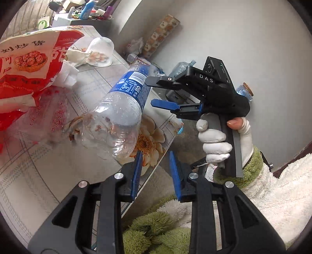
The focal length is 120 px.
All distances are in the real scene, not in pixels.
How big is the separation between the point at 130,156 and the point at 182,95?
1.134 meters

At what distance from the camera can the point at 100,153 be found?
0.507ft

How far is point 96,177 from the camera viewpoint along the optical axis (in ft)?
0.435

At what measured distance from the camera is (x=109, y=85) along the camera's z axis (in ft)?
0.786

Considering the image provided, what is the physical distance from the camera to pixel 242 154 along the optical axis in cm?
17.1

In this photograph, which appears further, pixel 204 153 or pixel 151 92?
pixel 204 153

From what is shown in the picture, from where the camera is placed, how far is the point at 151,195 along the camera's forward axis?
0.182 m

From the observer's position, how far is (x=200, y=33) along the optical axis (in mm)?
1174

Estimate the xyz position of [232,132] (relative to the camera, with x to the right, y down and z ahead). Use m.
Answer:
(0.123, 0.013, 0.169)

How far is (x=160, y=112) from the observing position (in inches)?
11.38

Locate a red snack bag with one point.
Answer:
[25, 58]

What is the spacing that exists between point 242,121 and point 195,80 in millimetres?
99

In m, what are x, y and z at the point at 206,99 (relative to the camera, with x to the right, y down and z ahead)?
(0.075, -0.038, 0.167)

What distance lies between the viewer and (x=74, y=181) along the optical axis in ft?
0.366

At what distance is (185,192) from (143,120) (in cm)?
18.4

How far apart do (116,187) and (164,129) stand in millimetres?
204

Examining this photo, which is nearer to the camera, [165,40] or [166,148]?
[166,148]

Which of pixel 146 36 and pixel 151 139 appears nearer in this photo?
pixel 151 139
